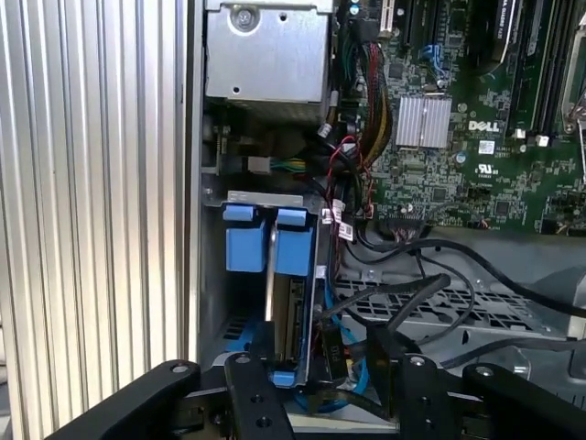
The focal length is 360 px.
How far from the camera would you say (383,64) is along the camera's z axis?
256 mm

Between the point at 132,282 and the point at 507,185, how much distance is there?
0.385m

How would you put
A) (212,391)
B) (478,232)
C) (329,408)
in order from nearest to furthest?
(212,391), (329,408), (478,232)

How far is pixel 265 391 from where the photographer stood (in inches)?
3.66

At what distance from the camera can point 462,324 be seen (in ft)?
0.900

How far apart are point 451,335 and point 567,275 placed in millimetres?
99

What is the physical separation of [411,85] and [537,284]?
20.0 centimetres

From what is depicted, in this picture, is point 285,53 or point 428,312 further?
point 428,312

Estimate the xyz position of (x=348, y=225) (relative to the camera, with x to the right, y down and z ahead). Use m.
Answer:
(0.047, 0.001, 0.303)

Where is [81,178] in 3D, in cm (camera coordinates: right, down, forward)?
(-21.8, -4.8, 37.2)

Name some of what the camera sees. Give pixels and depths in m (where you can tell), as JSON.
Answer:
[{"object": "blue data cable", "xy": [363, 377]}, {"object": "disk", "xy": [291, 313], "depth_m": 0.224}]

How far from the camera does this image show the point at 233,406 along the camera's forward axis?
88 millimetres

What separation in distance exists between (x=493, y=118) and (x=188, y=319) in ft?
0.985

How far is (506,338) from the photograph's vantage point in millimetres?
260

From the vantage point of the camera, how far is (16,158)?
0.375 meters

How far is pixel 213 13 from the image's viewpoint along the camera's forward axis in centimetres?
18.5

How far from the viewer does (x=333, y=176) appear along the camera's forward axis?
28.7 cm

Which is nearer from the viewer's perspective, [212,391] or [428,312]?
[212,391]
